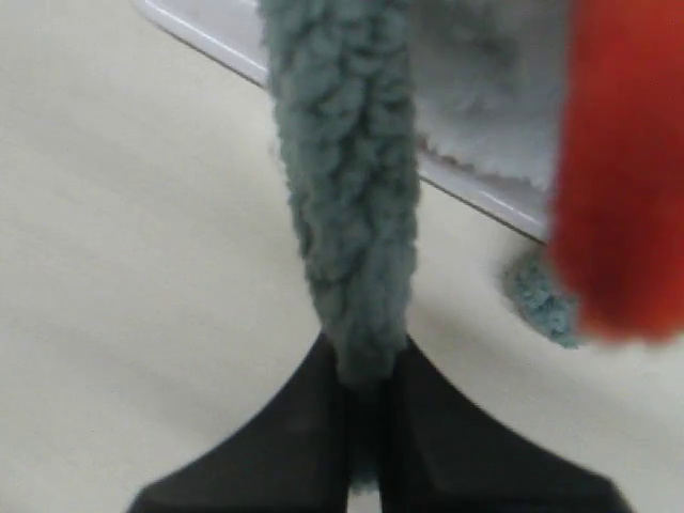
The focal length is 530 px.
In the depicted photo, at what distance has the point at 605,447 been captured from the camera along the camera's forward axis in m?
0.19

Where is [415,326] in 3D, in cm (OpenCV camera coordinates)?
(2.7, 3.3, 19.3)

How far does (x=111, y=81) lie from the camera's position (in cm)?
19.2

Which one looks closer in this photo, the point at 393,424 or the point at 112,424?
the point at 393,424

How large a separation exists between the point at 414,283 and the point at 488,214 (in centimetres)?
3.6

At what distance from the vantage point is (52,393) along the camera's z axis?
205mm

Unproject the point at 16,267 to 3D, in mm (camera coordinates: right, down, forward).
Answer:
(-122, 12, 201)

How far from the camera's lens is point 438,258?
0.19m

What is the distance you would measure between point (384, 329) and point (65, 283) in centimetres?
15.4

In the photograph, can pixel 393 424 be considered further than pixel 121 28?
No

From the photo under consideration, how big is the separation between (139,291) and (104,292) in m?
0.01

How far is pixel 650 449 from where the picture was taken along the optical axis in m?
0.19

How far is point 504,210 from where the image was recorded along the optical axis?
0.19 metres

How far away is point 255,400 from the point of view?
0.656 ft

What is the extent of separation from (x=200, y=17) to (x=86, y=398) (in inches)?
5.84

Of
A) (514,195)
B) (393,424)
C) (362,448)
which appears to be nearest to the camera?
(393,424)

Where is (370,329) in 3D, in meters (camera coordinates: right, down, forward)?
(0.005, 0.017, 0.093)

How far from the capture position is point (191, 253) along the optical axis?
0.643 feet

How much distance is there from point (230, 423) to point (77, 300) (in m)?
0.07

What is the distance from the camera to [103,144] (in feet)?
0.64

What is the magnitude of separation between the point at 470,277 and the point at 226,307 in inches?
3.57

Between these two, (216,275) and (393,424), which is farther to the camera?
(216,275)

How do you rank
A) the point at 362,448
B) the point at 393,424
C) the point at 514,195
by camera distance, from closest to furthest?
the point at 393,424, the point at 362,448, the point at 514,195
